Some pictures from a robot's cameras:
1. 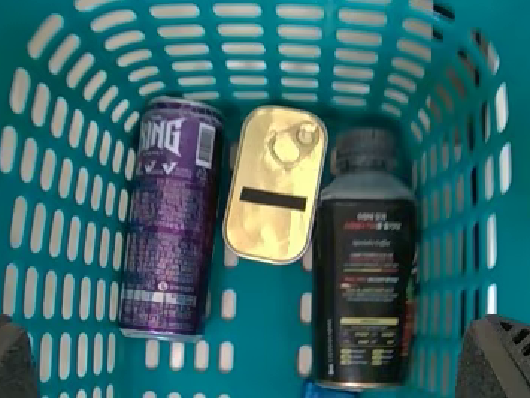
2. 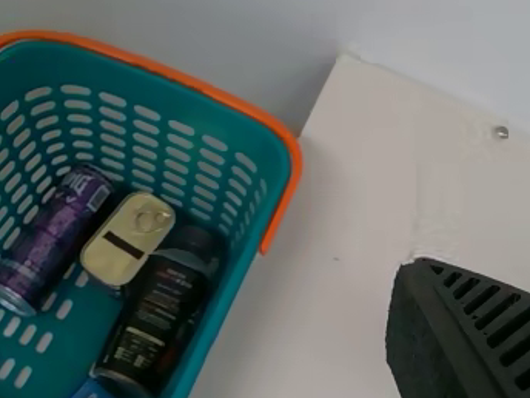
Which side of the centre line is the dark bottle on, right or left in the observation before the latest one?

Right

